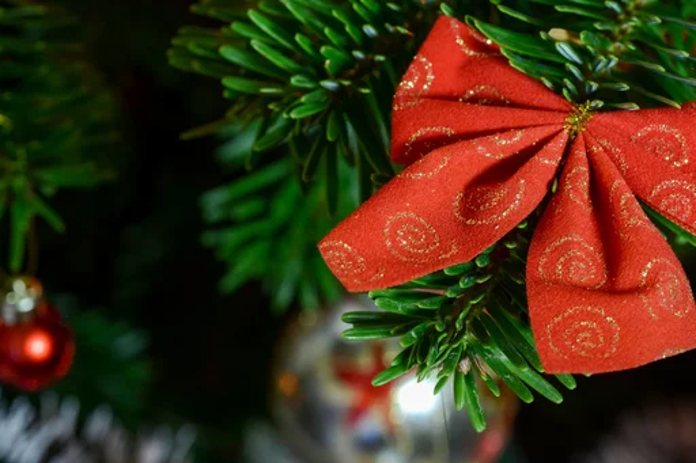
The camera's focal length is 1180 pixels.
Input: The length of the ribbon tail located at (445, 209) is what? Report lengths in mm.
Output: Around 57mm, longest side.
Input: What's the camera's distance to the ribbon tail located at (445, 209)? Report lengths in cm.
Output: The ribbon tail located at (445, 209) sits about 25.5cm away.
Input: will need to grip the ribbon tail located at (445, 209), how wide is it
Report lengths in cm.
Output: 2.4cm
